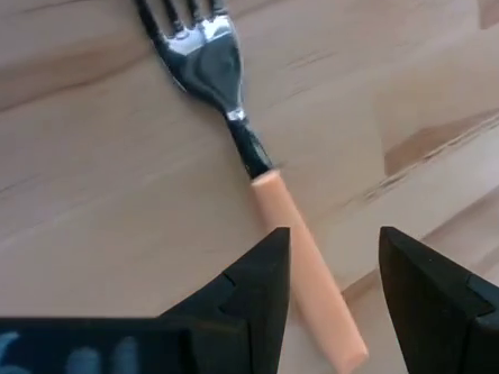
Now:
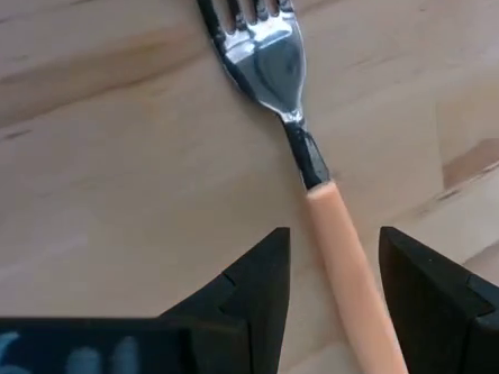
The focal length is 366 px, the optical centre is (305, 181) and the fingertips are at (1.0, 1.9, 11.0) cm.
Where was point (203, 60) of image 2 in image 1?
[146, 62]
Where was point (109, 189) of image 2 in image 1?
[65, 182]
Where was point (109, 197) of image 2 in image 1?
[65, 189]
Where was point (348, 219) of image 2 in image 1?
[293, 204]
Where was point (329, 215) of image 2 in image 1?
[274, 201]
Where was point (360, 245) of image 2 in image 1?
[306, 228]
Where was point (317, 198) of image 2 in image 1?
[261, 186]
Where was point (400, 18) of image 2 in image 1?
[331, 19]
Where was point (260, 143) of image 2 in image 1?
[204, 136]
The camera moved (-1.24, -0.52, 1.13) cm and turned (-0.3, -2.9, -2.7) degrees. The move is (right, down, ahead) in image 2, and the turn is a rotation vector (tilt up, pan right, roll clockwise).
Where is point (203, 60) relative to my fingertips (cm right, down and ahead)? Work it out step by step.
In image 1: (146, 62)
Lens distortion: small
With the camera's turn undone = (146, 62) rotated by (0.3, 2.9, 2.7) degrees = (173, 55)
Disparity in x = 173 - 203 = -30 px
Pixels from centre = 173 - 305 = -132 px
Depth = (focal length * move right - pixels from centre * move ahead) / disparity = (366 * (-1.24) - (-132) * 1.13) / (-30) = (-453.84 - (-149.16)) / (-30) = -304.68 / (-30) = 10.2 cm
Right of the camera = (x - centre x) * depth / focal length = (203 - 305) * 10.2 / 366 = -2.8 cm
Down from the camera = (y - centre y) * depth / focal length = (60 - 181) * 10.2 / 366 = -3.4 cm
Offset = (right, down, depth) - fingertips = (-2.8, -3.4, 10.2) - (1.0, 1.9, 11.0) = (-3.8, -5.3, -0.8) cm
Between the fingers? no
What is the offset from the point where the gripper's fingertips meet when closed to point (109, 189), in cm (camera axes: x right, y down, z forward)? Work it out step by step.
In image 1: (65, 182)
Lens distortion: small
With the camera's turn undone = (65, 182) rotated by (0.3, 2.9, 2.7) degrees = (91, 170)
Disparity in y = 170 - 189 = -19 px
Pixels from centre = 170 - 181 = -11 px
Depth = (focal length * move down - pixels from centre * move ahead) / disparity = (366 * (-0.52) - (-11) * 1.13) / (-19) = (-190.32 - (-12.43)) / (-19) = -177.89 / (-19) = 9.4 cm
Right of the camera = (x - centre x) * depth / focal length = (109 - 305) * 9.4 / 366 = -5.0 cm
Down from the camera = (y - centre y) * depth / focal length = (189 - 181) * 9.4 / 366 = 0.2 cm
Offset = (right, down, depth) - fingertips = (-5.0, 0.2, 9.4) - (1.0, 1.9, 11.0) = (-6.0, -1.7, -1.6) cm
Between the fingers? no
